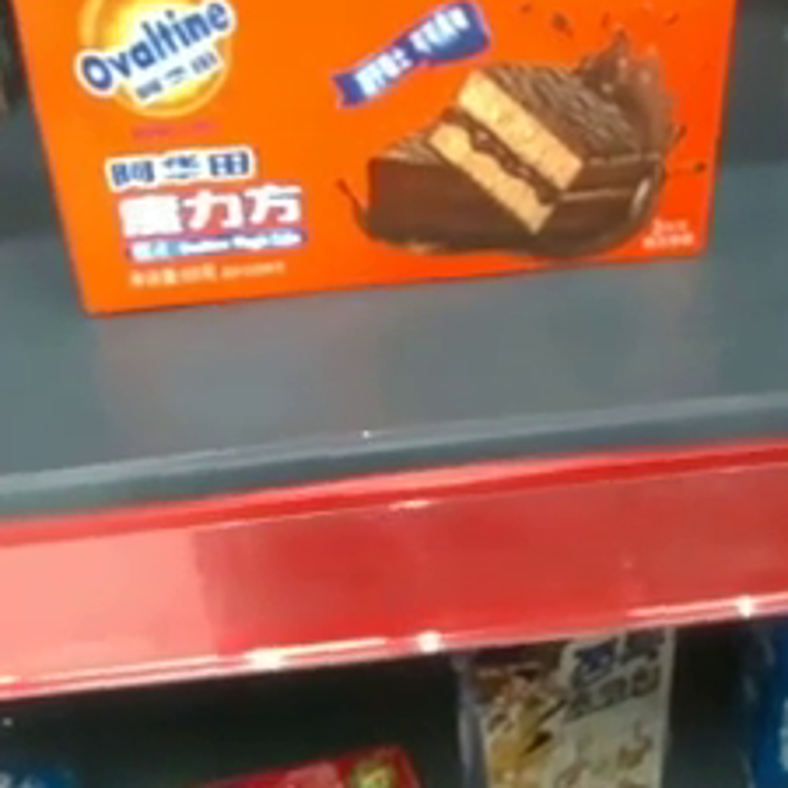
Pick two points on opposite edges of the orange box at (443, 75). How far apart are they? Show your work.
True size ≈ 17.4 cm
Edge pixels: (35, 109), (726, 52)
Apparent size = sqrt((726 - 35)^2 + (109 - 52)^2) = 693 px
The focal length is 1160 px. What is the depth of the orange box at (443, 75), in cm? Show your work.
Depth = focal length * true size / apparent size = 1160 * 17.4 / 693 = 29.1 cm
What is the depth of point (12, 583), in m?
0.261
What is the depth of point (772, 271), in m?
0.318
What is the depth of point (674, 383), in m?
0.279
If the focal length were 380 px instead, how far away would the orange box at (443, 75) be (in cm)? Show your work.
Depth = focal length * true size / apparent size = 380 * 17.4 / 693 = 9.5 cm
